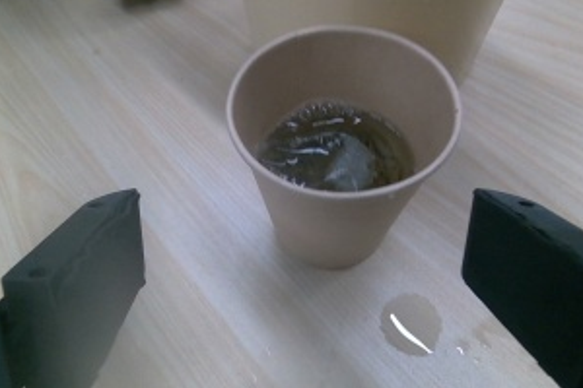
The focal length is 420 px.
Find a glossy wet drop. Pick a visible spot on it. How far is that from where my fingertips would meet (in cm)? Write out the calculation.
Where the fingertips would meet: pixel (298, 218), depth ≈ 11.2 cm
Glossy wet drop: pixel (412, 324), depth ≈ 17.6 cm
Forward = object depth - fingertip depth = 17.6 - 11.2 = 6.4 cm
Right of the fingertips ≈ 5.3 cm
Down from the fingertips ≈ 5.0 cm
Total distance = √(forward² + right² + down²) = √(6.4² + 5.3² + 5.0²) = 9.7 cm
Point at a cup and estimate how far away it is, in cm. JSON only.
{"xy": [341, 212], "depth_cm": 12.7}
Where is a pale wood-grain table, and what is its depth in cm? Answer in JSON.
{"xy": [0, 129], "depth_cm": 25.5}
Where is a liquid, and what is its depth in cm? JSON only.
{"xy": [335, 142], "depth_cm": 17.0}
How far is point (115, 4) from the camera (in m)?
0.311
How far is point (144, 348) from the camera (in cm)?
18.0
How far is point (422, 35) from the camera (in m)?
0.183
